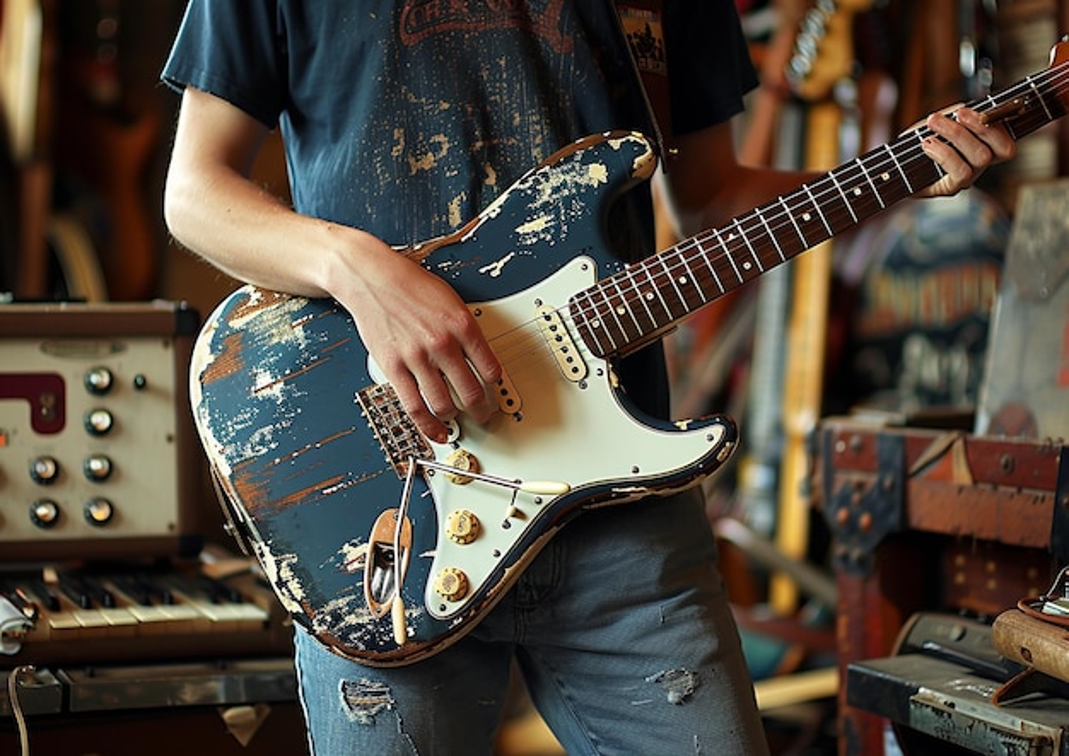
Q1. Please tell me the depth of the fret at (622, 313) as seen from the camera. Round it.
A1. roughly 1.8 m

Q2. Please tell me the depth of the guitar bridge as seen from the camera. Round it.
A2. roughly 1.8 m

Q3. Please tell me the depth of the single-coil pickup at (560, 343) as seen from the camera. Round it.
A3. roughly 1.8 m

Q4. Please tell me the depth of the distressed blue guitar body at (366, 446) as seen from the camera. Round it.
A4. roughly 1.8 m

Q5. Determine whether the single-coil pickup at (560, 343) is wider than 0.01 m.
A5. yes

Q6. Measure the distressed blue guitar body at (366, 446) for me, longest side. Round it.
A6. roughly 0.5 m

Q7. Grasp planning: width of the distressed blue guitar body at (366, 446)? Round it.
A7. roughly 0.3 m

